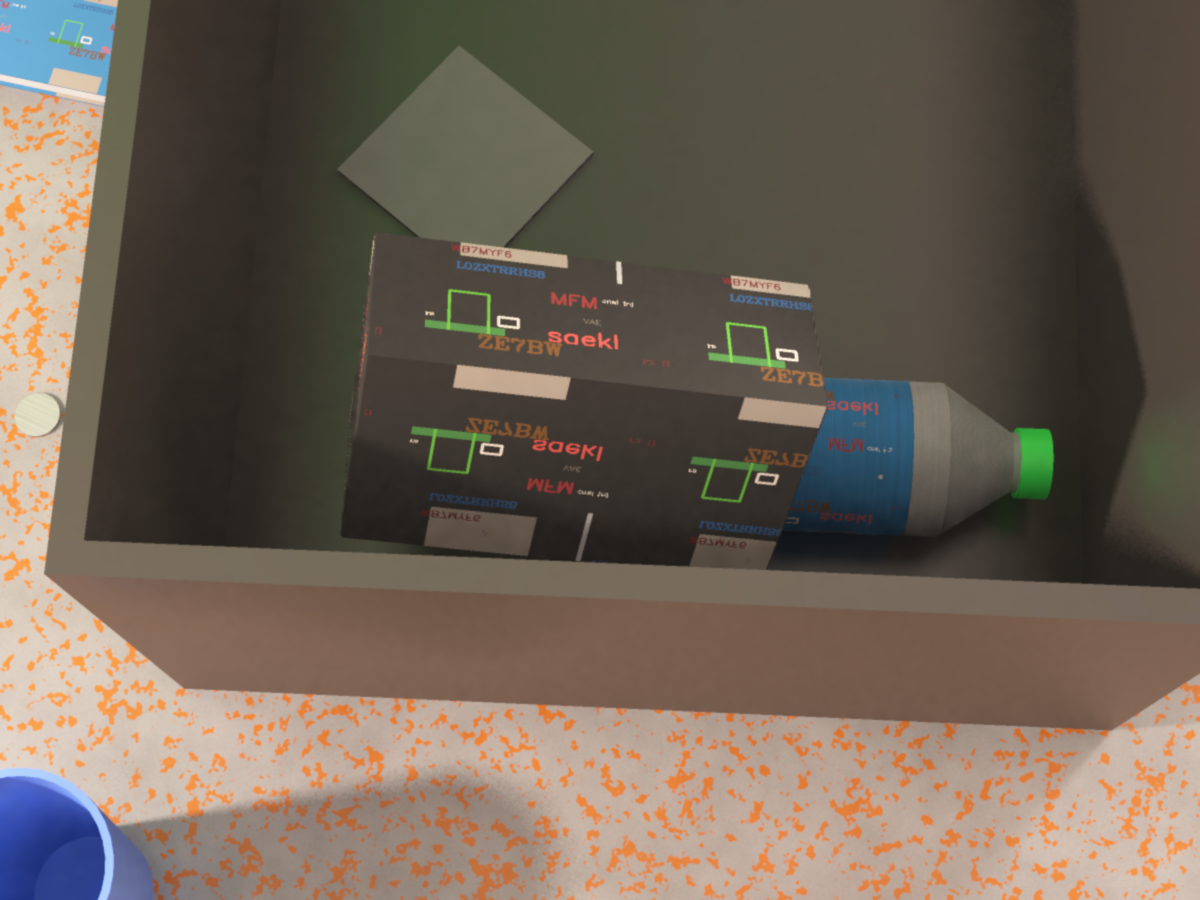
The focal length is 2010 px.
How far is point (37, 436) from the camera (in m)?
0.90
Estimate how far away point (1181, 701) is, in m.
0.86
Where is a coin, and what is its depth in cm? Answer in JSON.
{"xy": [37, 415], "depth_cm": 90.3}
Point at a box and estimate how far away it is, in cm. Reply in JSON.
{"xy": [578, 407], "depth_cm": 71.0}
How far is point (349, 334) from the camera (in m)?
0.91
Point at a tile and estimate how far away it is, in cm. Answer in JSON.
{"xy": [465, 157], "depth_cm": 93.2}
